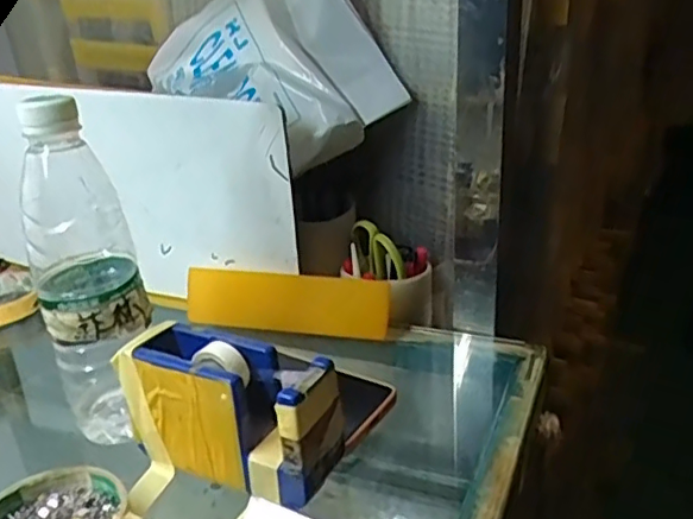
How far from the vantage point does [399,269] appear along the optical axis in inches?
23.61

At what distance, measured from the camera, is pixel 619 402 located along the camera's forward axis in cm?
145.8

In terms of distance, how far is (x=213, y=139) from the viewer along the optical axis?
56.6 centimetres

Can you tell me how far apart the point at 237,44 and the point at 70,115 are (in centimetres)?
25.2

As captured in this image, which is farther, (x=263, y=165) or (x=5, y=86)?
(x=5, y=86)

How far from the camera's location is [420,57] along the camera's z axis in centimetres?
58.7

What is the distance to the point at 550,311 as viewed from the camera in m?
0.680

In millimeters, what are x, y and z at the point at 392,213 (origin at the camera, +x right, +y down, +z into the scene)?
(47, -47, 672)

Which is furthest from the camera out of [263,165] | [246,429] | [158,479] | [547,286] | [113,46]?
[113,46]

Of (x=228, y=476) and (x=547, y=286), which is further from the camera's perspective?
(x=547, y=286)

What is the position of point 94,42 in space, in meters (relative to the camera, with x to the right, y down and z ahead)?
(-0.295, -0.255, 0.789)

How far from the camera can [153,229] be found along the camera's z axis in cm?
64.9

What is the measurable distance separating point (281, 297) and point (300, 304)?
0.019 meters

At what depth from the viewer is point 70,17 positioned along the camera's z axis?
0.811 meters

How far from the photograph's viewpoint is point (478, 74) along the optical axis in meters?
0.493

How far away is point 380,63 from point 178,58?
20.7 centimetres

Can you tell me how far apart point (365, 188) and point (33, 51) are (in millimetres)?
504

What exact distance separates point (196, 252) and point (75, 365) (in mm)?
215

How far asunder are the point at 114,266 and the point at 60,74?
1.696 feet

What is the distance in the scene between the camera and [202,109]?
554mm

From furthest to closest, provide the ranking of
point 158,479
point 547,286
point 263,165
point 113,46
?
point 113,46 > point 547,286 > point 263,165 > point 158,479

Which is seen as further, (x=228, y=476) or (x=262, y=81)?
(x=262, y=81)

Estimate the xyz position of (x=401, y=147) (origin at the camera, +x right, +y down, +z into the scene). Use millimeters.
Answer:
(52, -106, 633)
